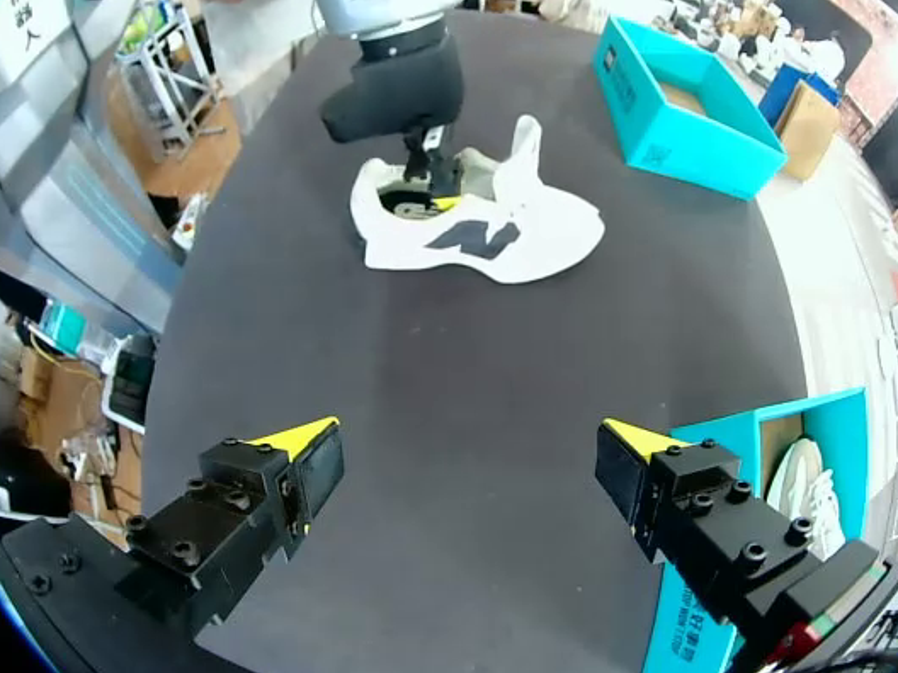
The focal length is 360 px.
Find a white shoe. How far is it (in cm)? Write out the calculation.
Pixel: (517, 230)
Edges: (367, 244), (556, 190)
Size in pixels = √((556 − 367)² + (244 − 190)²) = 197 px
Actual size ≈ 21.8 cm
Depth = focal length × actual size ÷ size in pixels = 360 × 21.8 ÷ 197 = 39.8 cm
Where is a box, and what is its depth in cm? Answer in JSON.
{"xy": [716, 145], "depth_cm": 43.7}
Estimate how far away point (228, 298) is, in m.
0.373
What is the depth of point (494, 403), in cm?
35.6
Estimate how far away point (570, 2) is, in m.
0.930
